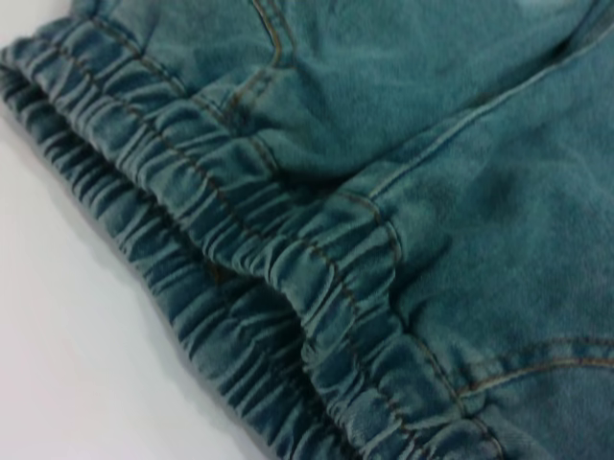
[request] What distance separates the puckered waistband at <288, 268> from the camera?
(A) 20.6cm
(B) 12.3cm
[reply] A
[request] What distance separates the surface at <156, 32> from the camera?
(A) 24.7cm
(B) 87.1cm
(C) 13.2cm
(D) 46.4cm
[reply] A
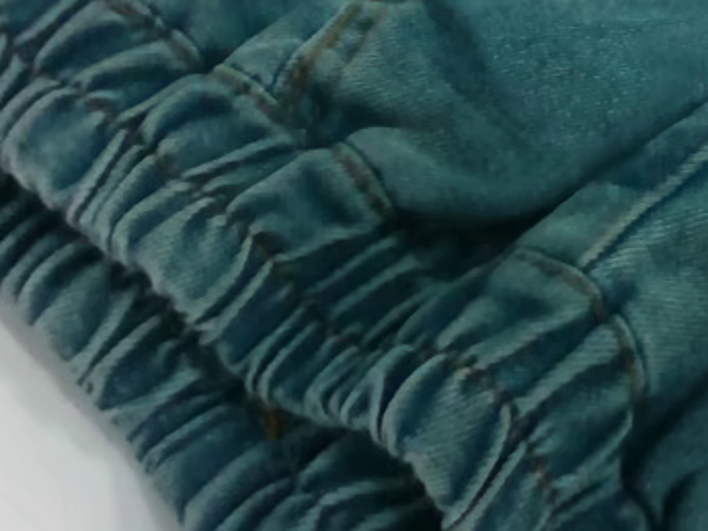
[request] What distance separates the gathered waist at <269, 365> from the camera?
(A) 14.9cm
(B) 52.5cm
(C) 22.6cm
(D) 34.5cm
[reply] C
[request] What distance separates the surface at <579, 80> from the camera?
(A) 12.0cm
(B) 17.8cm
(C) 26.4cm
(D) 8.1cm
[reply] C
